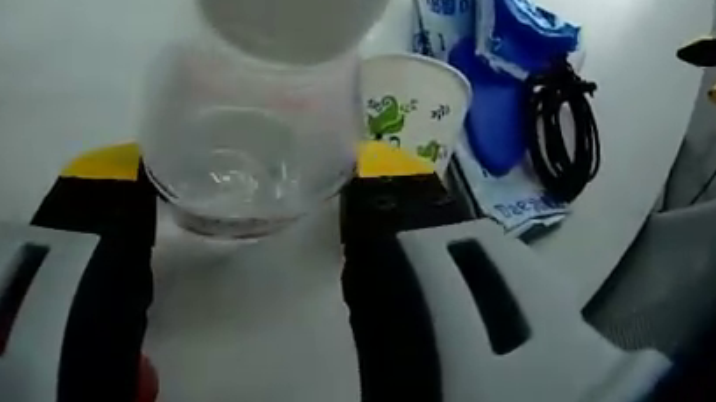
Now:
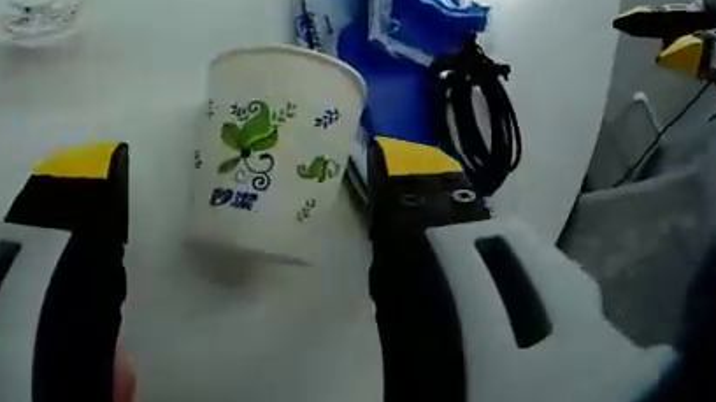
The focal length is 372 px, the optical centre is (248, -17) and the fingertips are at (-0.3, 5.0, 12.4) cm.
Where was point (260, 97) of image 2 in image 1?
[390, 93]
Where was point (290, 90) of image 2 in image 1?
[411, 88]
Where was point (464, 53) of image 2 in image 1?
[555, 70]
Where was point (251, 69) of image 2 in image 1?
[380, 71]
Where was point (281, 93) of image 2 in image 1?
[405, 91]
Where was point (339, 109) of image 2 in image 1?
[450, 105]
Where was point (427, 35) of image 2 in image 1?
[524, 53]
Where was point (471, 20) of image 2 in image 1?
[563, 39]
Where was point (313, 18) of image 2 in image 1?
[428, 36]
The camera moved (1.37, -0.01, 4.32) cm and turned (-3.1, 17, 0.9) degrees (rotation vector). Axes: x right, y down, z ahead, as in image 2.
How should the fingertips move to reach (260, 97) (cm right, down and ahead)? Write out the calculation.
Same point in image 1: (390, 93)
Lens distortion: too large to triangulate
Estimated depth ~ 13.5 cm
Right of the camera ~ 0.5 cm
Down from the camera ~ 4.3 cm
Offset = (right, down, depth) - fingertips = (0.5, 4.3, 13.5) - (-0.3, 5.0, 12.4) = (0.8, -0.7, 1.1) cm
Between the fingers? maybe
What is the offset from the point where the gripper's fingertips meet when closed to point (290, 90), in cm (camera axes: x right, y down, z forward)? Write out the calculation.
Same point in image 1: (411, 88)
Lens distortion: too large to triangulate
Estimated depth ~ 13.7 cm
Right of the camera ~ 1.6 cm
Down from the camera ~ 4.1 cm
Offset = (right, down, depth) - fingertips = (1.6, 4.1, 13.7) - (-0.3, 5.0, 12.4) = (1.9, -0.9, 1.3) cm
Between the fingers? maybe
